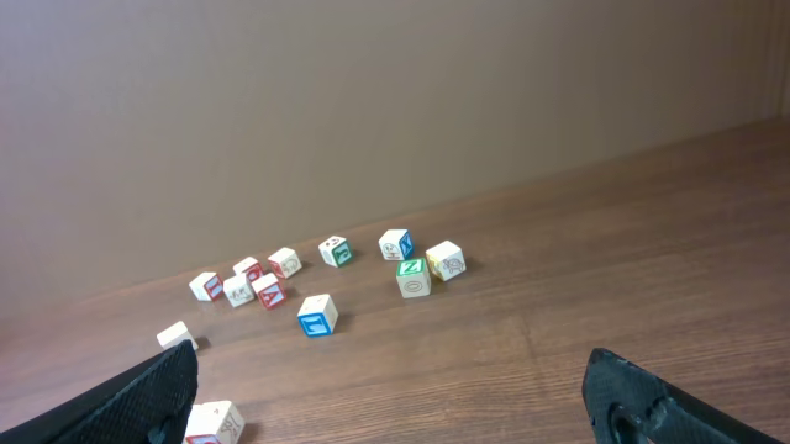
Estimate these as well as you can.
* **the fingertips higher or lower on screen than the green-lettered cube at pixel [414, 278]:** lower
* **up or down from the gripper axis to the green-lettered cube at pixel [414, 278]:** down
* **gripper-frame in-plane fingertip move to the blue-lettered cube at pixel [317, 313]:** 78 millimeters left and 189 millimeters down
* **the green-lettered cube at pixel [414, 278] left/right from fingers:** 22 millimeters right
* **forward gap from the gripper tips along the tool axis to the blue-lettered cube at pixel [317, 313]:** 265 millimeters
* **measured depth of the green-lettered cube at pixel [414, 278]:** 428 millimeters
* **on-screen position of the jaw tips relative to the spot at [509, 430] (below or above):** above
